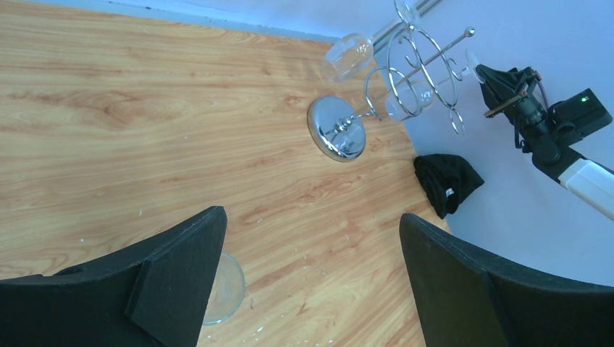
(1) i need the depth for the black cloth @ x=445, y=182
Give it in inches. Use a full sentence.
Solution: The z-distance from the camera to the black cloth @ x=445, y=182 is 30.0 in.
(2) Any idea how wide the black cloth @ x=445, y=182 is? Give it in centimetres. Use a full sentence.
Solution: Width-wise, the black cloth @ x=445, y=182 comes in at 14.2 cm.
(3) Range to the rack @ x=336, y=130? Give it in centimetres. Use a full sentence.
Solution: From the lens, the rack @ x=336, y=130 is about 63.1 cm away.
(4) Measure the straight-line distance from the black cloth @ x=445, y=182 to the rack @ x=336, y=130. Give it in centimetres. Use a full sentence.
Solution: The real-world distance between the black cloth @ x=445, y=182 and the rack @ x=336, y=130 is approximately 32.5 cm.
